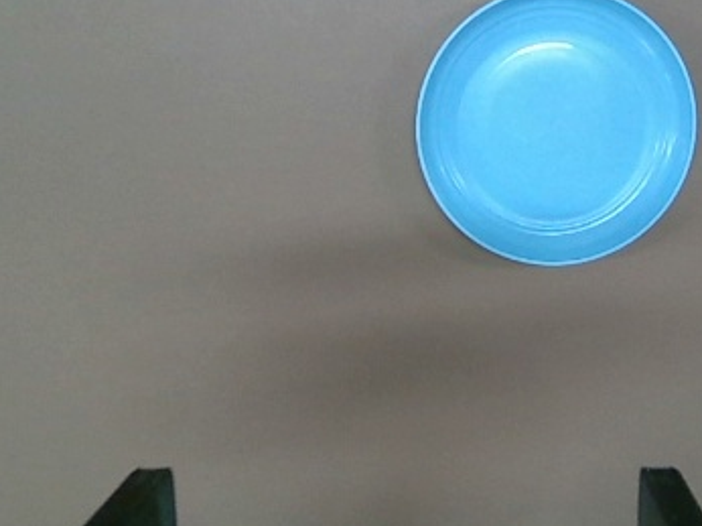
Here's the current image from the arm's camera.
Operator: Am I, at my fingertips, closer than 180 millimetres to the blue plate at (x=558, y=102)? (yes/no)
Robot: no
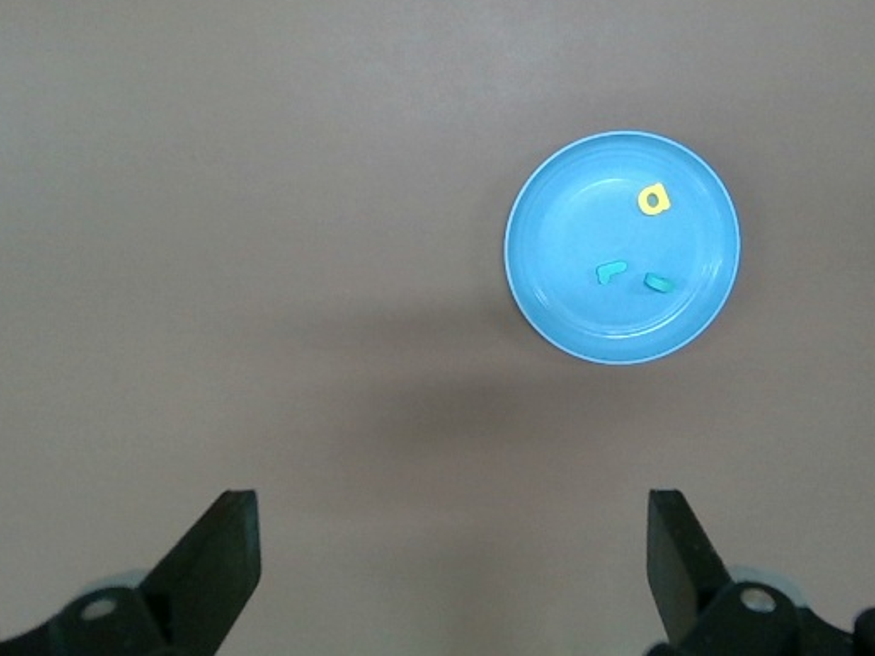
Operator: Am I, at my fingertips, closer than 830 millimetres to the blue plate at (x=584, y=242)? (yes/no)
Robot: yes
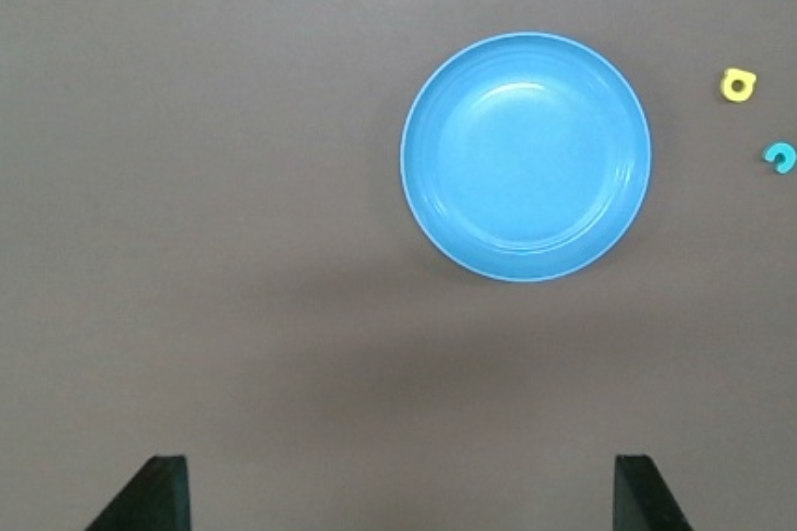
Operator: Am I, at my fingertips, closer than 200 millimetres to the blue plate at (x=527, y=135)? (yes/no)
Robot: no
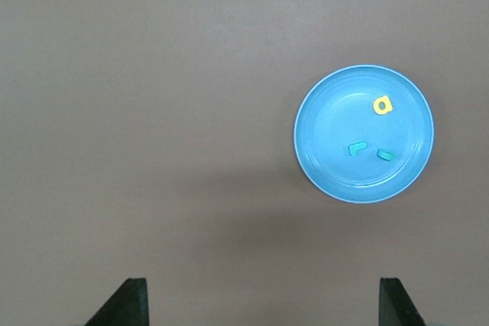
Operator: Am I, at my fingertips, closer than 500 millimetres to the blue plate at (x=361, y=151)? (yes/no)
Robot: yes
